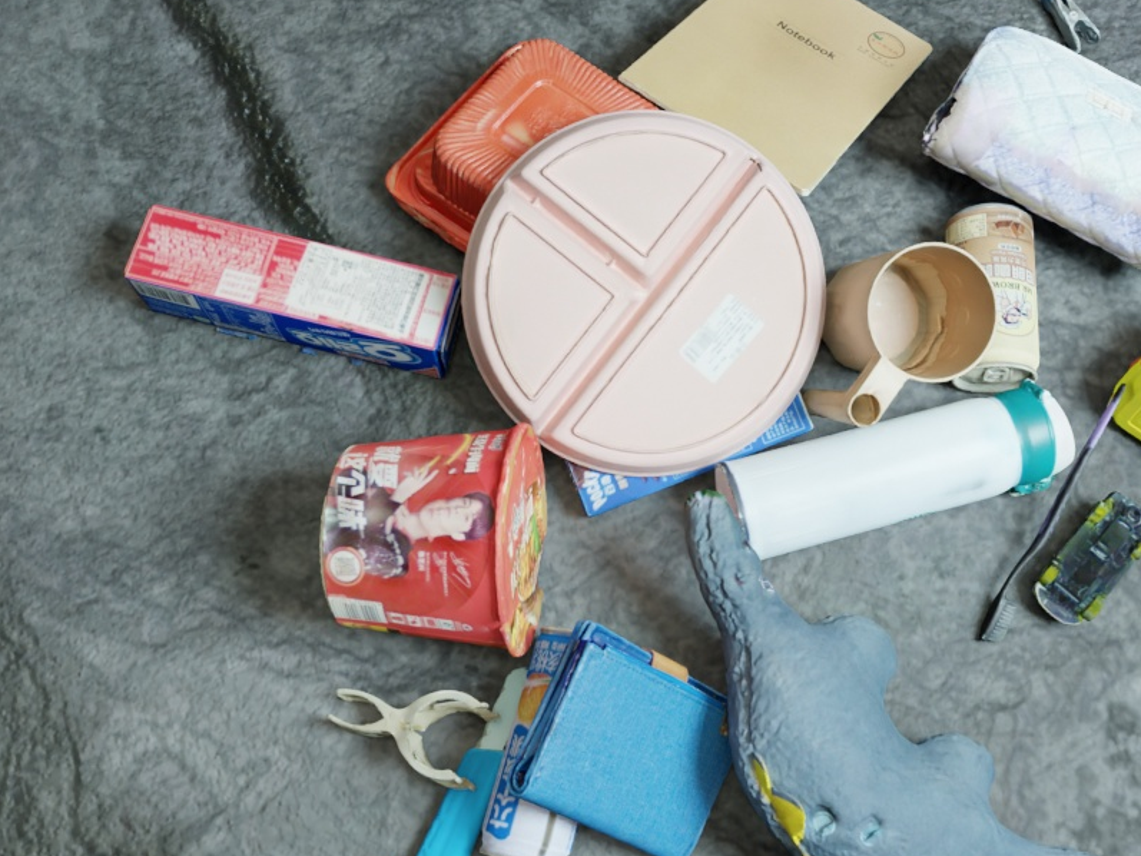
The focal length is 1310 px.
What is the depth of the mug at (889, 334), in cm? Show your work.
Opposite edges: (824, 332), (993, 332)
Actual size parallel to the image plane ~ 10.7 cm
Size in the image = 993 - 824 = 169 px
Depth = focal length * actual size / size in the image = 1310 * 10.7 / 169 = 82.9 cm
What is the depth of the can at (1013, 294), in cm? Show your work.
Opposite edges: (987, 202), (995, 393)
Actual size parallel to the image plane ~ 12.7 cm
Size in the image = sqrt((995 - 987)**2 + (393 - 202)**2) = 191 px
Depth = focal length * actual size / size in the image = 1310 * 12.7 / 191 = 87.1 cm
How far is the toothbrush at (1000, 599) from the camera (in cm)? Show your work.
Opposite edges: (1117, 383), (989, 642)
Actual size parallel to the image plane ~ 18.4 cm
Size in the image = sqrt((1117 - 989)**2 + (642 - 383)**2) = 289 px
Depth = focal length * actual size / size in the image = 1310 * 18.4 / 289 = 83.4 cm
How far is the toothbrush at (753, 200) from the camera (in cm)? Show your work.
Opposite edges: (716, 125), (716, 300)
Actual size parallel to the image plane ~ 12.1 cm
Size in the image = 300 - 125 = 175 px
Depth = focal length * actual size / size in the image = 1310 * 12.1 / 175 = 90.6 cm
